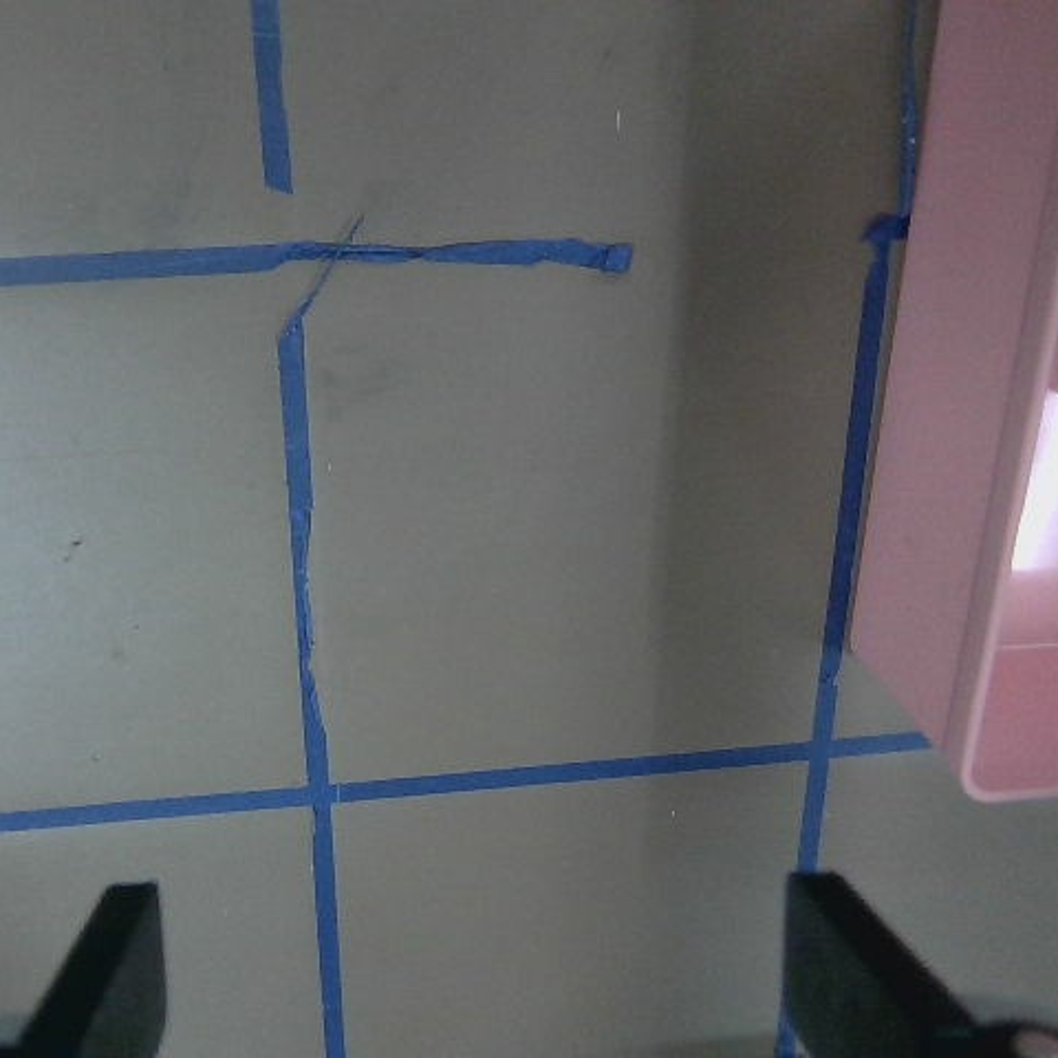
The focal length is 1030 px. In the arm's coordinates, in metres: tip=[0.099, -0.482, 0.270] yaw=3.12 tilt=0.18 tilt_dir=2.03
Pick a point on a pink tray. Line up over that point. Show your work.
Pink tray: at (970, 622)
Where the gripper would land: (362, 492)
Offset right in the picture ≈ 0.216 m
Offset up in the picture ≈ -0.039 m
Picture right, in the arm's axes = (cos(yaw), sin(yaw)) = (cos(3.12), sin(3.12)) = (-1.000, 0.022)
Picture up, in the arm's axes = (-sin(yaw), cos(yaw)) = (-0.022, -1.000)
Move = offset right × picture right + offset up × picture up = 0.216 × (-1.000, 0.022) + (-0.039) × (-0.022, -1.000) = (-0.215, 0.044) m
Target = tip + move = (0.099, -0.482) + (-0.215, 0.044) = (-0.116, -0.438) m
Length of the move = √((-0.215)² + 0.044²) = 0.219 m
Lined up to begin with (within 0.02 m)? 0.219 ≥ 0.02, so no
